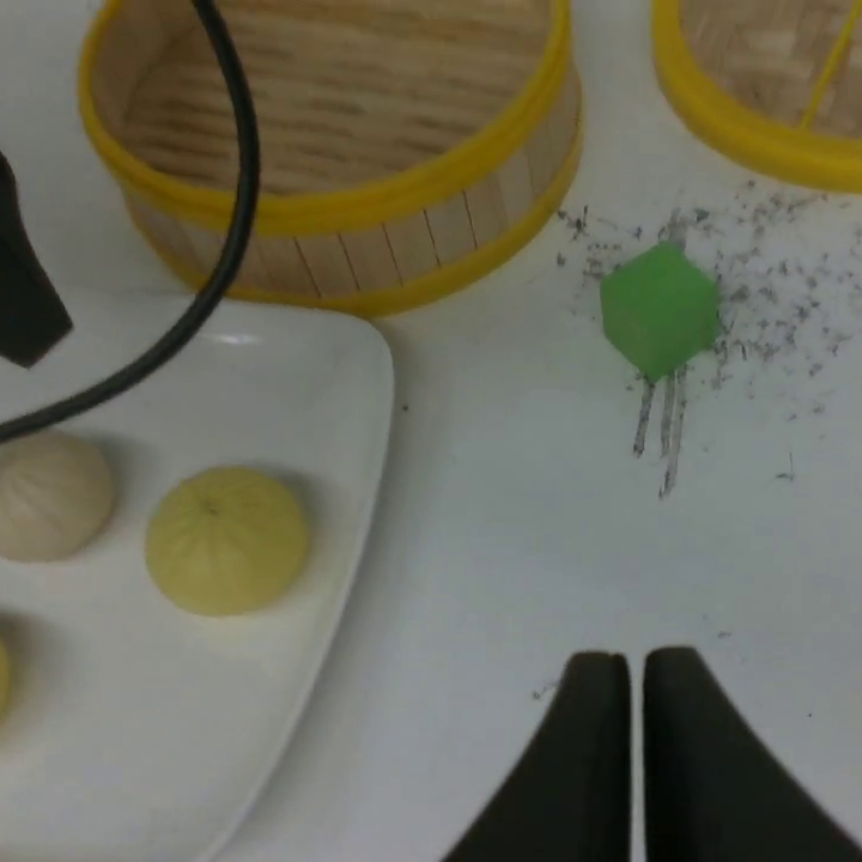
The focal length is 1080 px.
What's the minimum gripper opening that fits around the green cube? 4.8 cm
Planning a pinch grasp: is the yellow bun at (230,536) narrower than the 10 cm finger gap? yes
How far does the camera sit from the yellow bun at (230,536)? 37.3 cm
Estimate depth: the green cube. 42.5 cm
